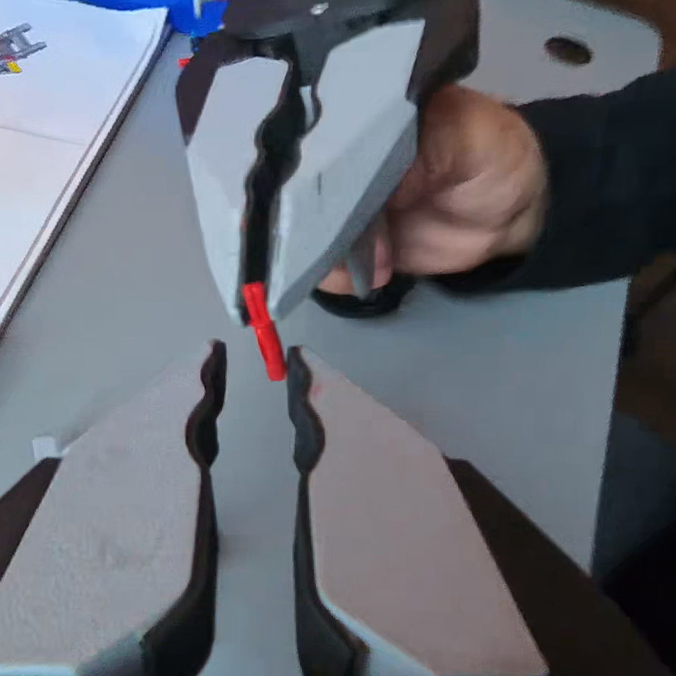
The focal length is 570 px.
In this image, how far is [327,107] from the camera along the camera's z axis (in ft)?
0.499

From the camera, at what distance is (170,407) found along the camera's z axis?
0.338 ft

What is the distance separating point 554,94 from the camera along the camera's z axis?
433 mm

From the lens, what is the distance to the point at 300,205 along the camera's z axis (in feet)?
0.420

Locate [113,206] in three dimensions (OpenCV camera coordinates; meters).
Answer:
(-0.122, -0.068, 0.296)

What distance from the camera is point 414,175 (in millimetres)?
196

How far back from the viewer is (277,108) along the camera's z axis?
160mm

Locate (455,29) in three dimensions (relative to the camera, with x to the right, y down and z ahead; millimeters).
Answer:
(27, -79, 167)

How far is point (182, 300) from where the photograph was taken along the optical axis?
0.271m

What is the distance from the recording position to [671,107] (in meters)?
0.311

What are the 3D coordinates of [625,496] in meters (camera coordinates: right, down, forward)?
(0.174, 0.104, 0.383)

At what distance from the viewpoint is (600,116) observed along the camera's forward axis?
0.990 ft
